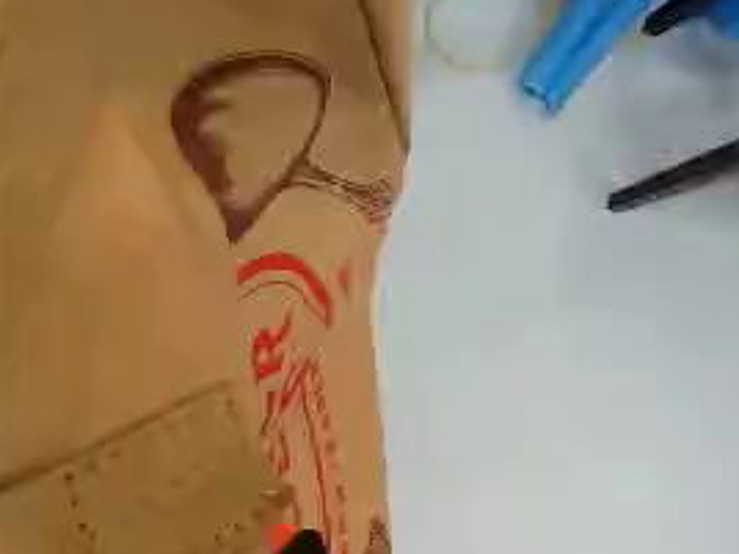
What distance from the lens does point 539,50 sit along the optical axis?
1.51m

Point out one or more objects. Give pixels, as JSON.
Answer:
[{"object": "bag", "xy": [164, 205]}]

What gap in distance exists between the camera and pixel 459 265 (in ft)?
4.71

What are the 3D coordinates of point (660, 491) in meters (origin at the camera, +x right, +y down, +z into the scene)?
(0.610, 0.463, 1.488)

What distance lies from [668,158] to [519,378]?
56.6 cm

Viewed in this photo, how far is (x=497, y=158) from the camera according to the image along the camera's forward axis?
1491 millimetres

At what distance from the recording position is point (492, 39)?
4.994 ft

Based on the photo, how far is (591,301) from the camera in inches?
59.23

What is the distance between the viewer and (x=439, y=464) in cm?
136.6

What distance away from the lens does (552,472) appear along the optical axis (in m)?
1.43

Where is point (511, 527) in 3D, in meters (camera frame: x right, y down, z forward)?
(0.293, 0.523, 1.388)

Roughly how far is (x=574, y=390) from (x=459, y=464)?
29.2 cm

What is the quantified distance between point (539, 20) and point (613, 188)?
14.88 inches

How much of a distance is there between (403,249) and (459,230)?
124 mm

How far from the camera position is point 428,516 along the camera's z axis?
1.34 metres
